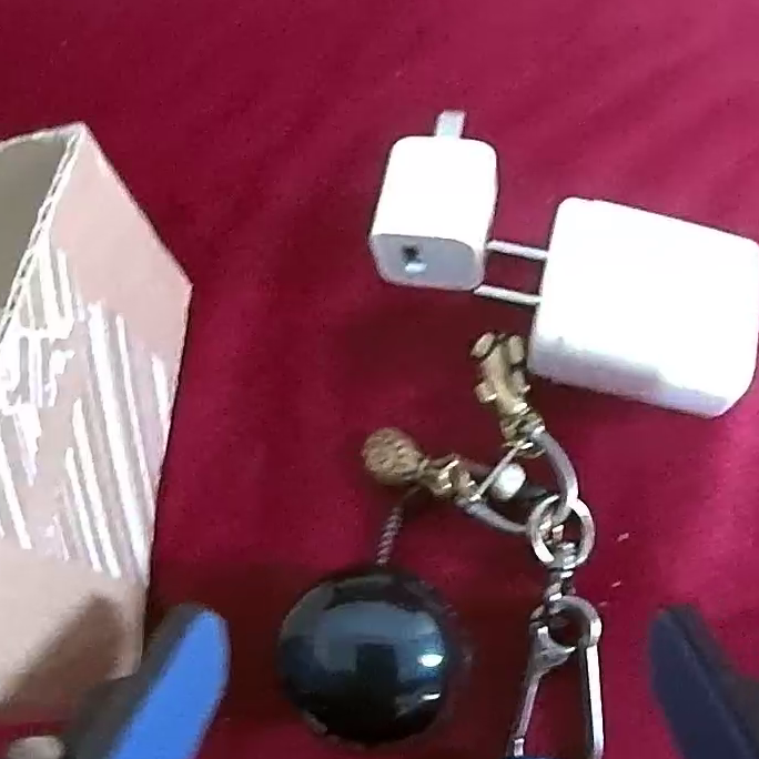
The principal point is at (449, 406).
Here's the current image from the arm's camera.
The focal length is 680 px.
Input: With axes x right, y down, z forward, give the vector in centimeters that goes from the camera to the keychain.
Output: (2.2, 2.2, 15.0)
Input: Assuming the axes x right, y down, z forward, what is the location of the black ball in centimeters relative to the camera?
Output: (-1.3, 4.3, 11.7)
